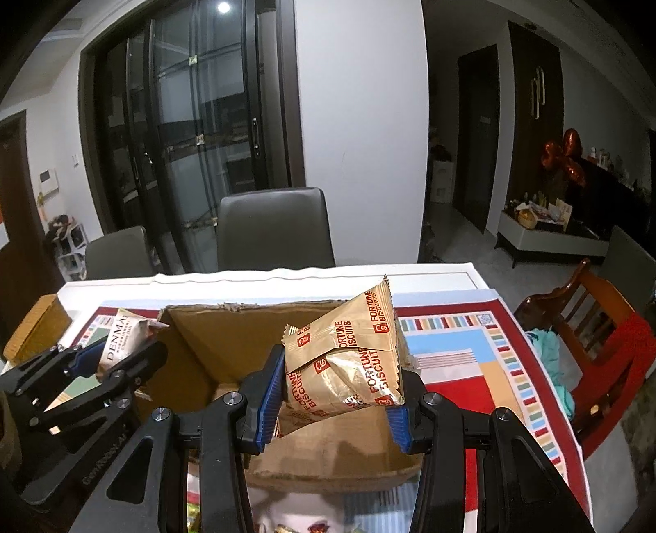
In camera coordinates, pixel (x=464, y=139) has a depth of 2425 millimeters.
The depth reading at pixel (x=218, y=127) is 1054 millimeters.
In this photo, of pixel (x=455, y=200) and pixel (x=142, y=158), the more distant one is pixel (x=455, y=200).
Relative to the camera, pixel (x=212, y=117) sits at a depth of 1015 millimeters.
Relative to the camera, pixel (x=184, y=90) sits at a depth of 899 millimeters.
